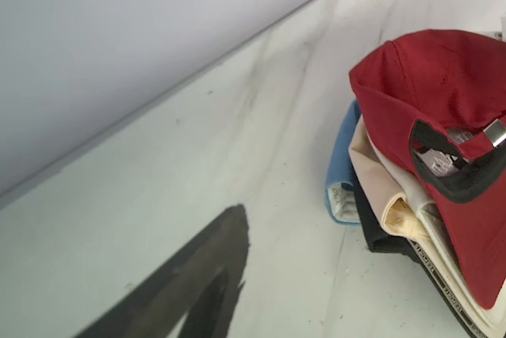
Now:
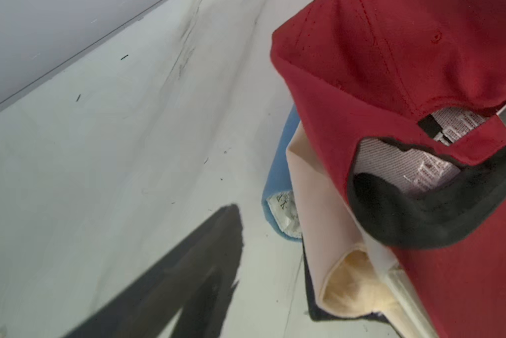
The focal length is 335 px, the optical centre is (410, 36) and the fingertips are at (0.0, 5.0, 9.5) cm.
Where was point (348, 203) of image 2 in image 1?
[397, 166]
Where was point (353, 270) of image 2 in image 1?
[398, 212]
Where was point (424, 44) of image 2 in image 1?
[435, 84]
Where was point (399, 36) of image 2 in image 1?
[420, 78]
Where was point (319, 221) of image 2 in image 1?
[380, 183]
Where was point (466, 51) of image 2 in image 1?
[463, 90]
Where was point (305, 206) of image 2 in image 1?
[365, 174]
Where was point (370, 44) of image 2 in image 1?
[402, 82]
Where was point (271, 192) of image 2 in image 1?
[330, 183]
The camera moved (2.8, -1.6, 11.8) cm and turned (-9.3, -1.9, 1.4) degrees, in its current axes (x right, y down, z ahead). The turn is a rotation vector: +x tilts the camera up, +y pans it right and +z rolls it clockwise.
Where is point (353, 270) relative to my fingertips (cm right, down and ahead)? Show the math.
Same point in image 1: (398, 212)
Lens distortion: small
Without the rotation = (398, 212) rotated by (9.3, 1.9, -1.4) degrees = (413, 148)
Shift in y = 148 - 270 = -122 px
Pixels from centre = 148 - 36 = 112 px
Depth = (focal length × move down - pixels from centre × move ahead) / shift = (335 × (-1.6) - 112 × 11.8) / (-122) = (-536 - 1321.6) / (-122) = -1857.6 / (-122) = 15.2 cm
Right of the camera ≈ -2.6 cm
Down from the camera ≈ 9.9 cm
Offset = (right, down, depth) - fingertips = (-2.6, 9.9, 15.2) - (0.0, 5.0, 9.5) = (-2.6, 4.9, 5.7) cm
Between the fingers? no
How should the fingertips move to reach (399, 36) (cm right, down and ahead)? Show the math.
Same point in image 1: (420, 78)
Lens distortion: small
Without the rotation = (420, 78) rotated by (9.3, 1.9, -1.4) degrees = (431, 23)
Shift in x = 431 - 399 = 32 px
Pixels from centre = 431 - 410 = 21 px
Depth = (focal length × move right - pixels from centre × move ahead) / shift = (335 × 2.8 - 21 × 11.8) / 32 = (938 - 247.8) / 32 = 690.2 / 32 = 21.6 cm
Right of the camera = (x - centre x) × depth / focal length = (399 - 410) × 21.6 / 335 = -0.7 cm
Down from the camera = (y - centre y) × depth / focal length = (36 - 36) × 21.6 / 335 = 0.0 cm
Offset = (right, down, depth) - fingertips = (-0.7, 0.0, 21.6) - (0.0, 5.0, 9.5) = (-0.7, -5.0, 12.1) cm
Between the fingers? no
